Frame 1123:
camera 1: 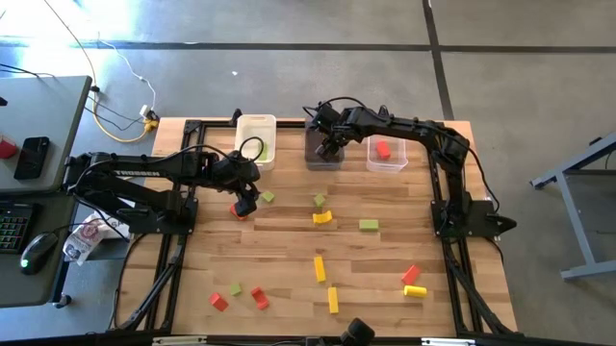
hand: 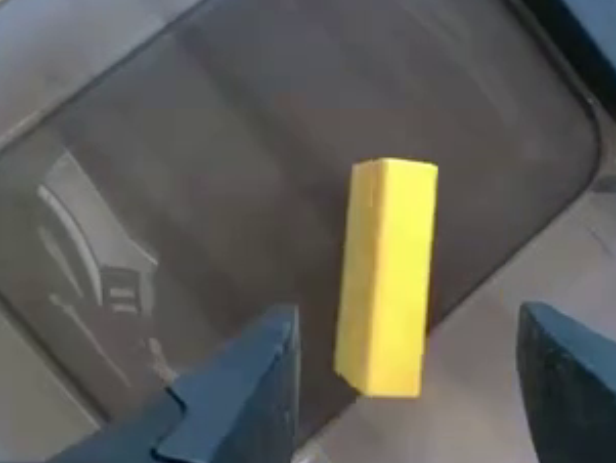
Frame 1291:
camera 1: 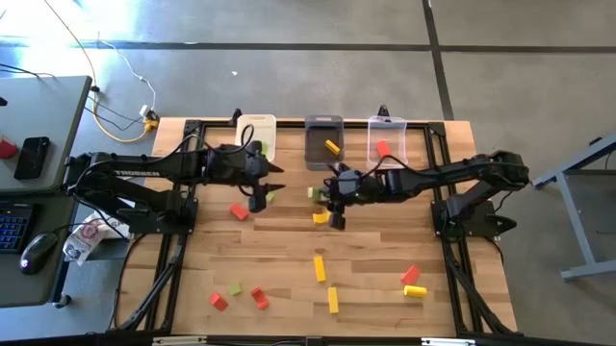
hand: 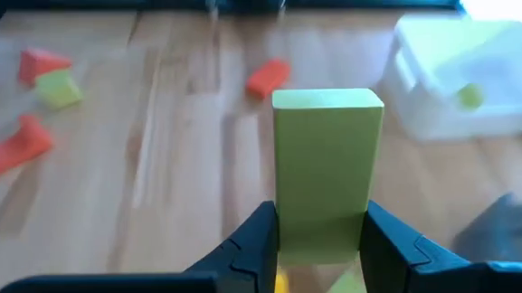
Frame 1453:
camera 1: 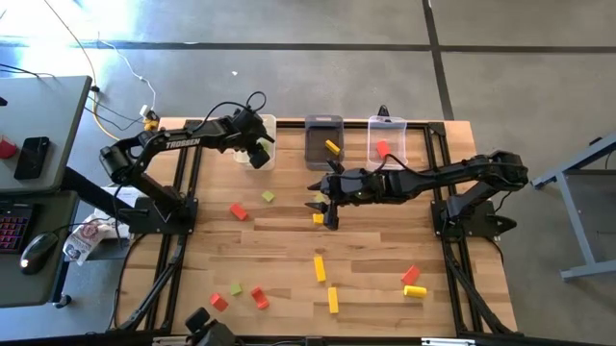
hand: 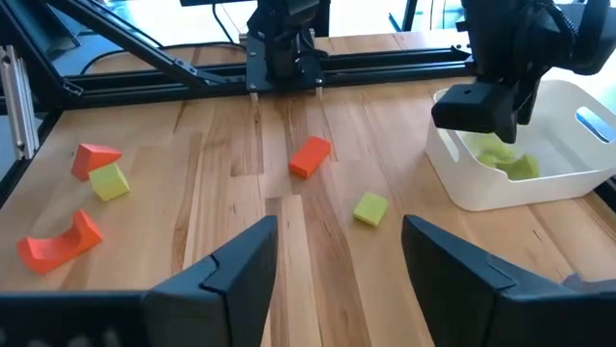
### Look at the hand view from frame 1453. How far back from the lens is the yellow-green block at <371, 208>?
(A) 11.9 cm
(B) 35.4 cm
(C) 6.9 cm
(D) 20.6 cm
B

